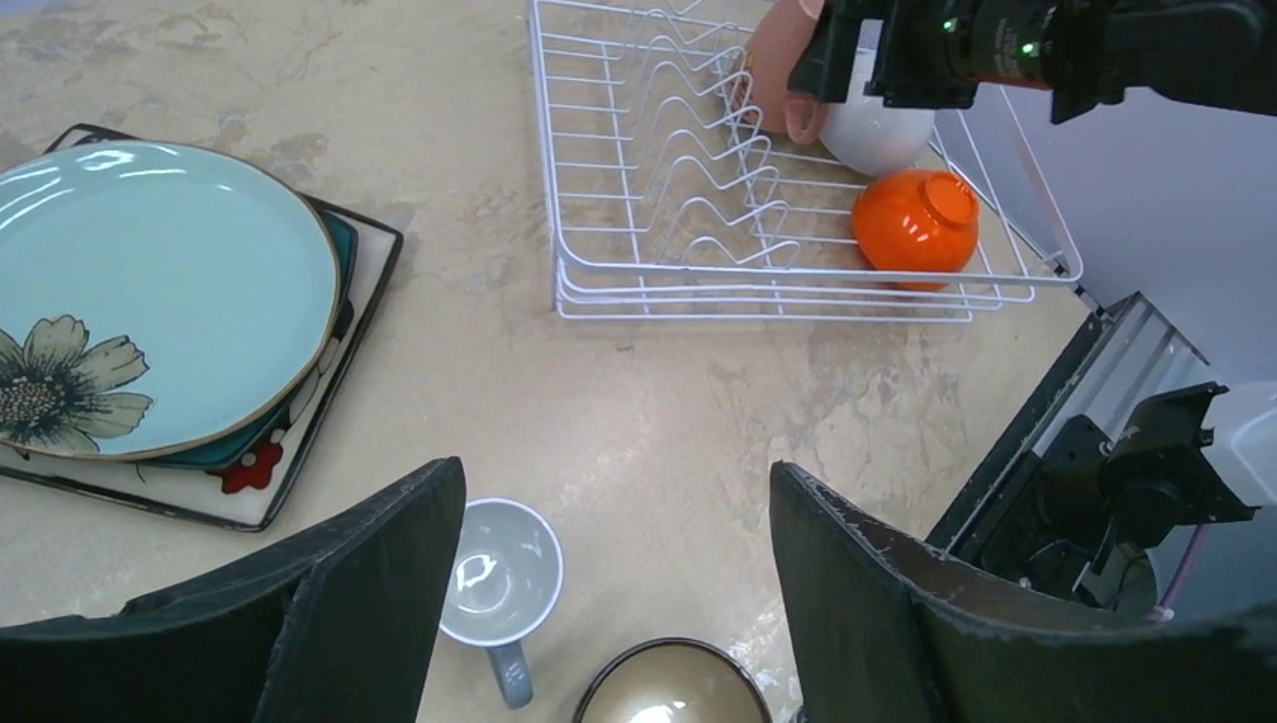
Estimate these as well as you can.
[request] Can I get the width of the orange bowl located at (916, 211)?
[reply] 0.098 metres
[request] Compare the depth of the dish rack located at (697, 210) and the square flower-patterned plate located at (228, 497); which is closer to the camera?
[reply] the square flower-patterned plate
